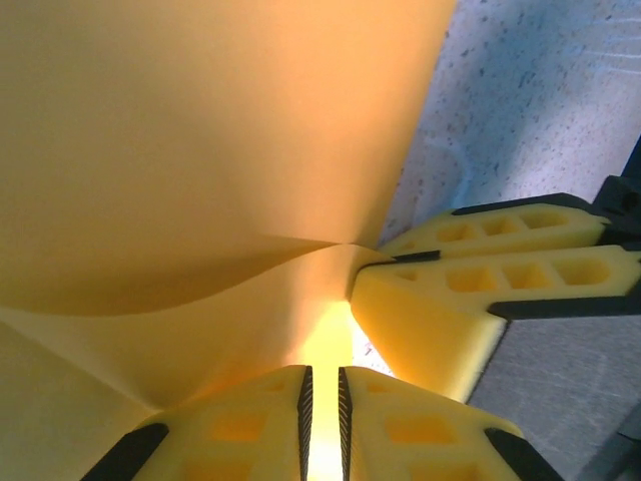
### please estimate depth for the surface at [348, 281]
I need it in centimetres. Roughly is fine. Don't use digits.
eleven centimetres

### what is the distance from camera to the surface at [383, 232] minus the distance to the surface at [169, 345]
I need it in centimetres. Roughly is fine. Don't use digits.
four centimetres

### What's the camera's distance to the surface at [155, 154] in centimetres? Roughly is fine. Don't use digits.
six centimetres

